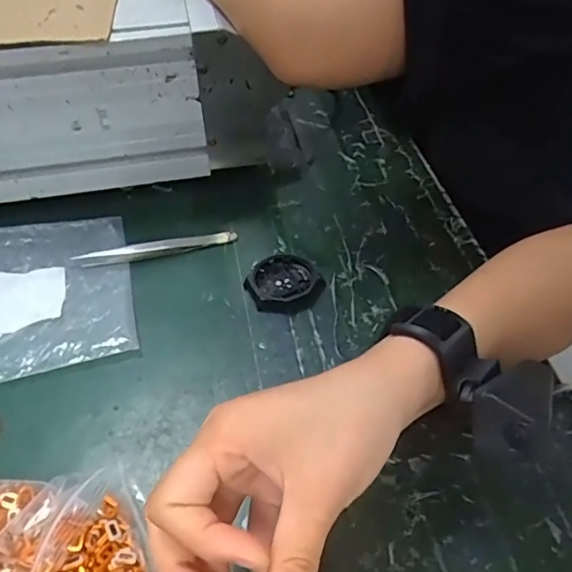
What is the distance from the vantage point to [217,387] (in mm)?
347

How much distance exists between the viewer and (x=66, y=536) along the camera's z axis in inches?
10.65

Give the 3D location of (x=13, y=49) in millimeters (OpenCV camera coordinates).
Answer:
(-180, -156, 353)

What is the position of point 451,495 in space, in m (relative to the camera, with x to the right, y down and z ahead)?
(0.092, 0.116, 0.296)

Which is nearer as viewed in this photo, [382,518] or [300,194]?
[382,518]

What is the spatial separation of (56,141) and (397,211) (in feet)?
0.913

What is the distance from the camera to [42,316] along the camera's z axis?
39.0 cm

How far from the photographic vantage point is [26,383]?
0.347m

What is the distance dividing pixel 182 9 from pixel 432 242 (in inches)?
10.24

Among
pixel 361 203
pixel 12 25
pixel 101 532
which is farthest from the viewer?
pixel 361 203

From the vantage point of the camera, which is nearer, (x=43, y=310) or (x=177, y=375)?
(x=177, y=375)

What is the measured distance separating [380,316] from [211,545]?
0.219 meters

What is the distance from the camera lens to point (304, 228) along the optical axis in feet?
1.467

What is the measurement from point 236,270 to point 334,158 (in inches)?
6.80

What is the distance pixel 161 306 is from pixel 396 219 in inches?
8.12

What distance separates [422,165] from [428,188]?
3.7cm

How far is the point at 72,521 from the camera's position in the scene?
0.906 feet

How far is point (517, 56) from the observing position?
38.3 centimetres

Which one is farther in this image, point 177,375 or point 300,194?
point 300,194

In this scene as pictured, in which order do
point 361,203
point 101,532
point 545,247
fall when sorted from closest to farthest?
point 101,532 → point 545,247 → point 361,203

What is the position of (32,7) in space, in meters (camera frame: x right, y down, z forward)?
(-0.181, -0.199, 0.382)

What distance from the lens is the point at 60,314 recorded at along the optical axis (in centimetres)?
38.6

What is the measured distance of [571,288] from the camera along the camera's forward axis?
12.57 inches
